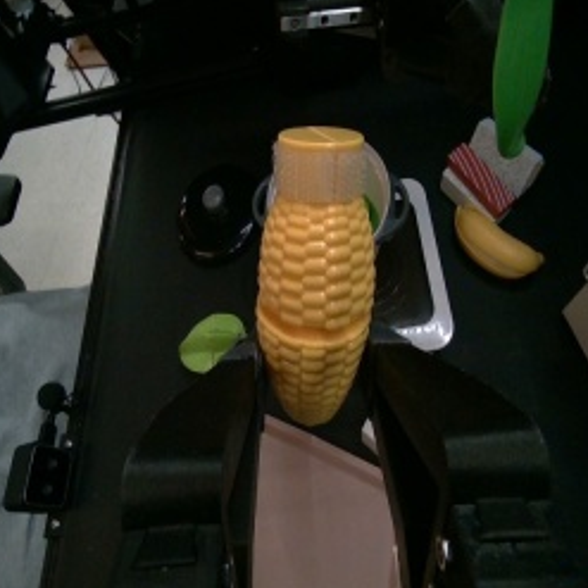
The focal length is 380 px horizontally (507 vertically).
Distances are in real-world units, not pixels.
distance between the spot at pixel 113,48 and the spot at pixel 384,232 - 0.534 m.
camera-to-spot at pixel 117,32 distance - 0.609 m.
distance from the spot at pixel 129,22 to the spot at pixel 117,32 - 0.046 m.
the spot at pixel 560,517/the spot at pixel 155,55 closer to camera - The spot at pixel 560,517.
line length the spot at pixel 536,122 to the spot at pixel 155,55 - 0.565 m.
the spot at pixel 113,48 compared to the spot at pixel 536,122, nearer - The spot at pixel 536,122.
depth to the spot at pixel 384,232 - 0.354 m.
